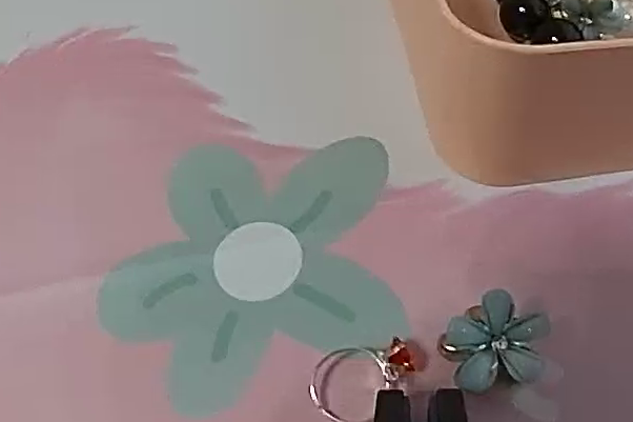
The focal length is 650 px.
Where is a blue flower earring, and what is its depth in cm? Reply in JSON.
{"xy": [494, 353], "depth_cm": 13.6}
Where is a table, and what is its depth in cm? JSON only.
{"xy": [39, 164], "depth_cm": 16.4}
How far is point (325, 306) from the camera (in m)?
0.143
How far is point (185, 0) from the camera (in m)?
0.200
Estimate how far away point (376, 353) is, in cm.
13.8
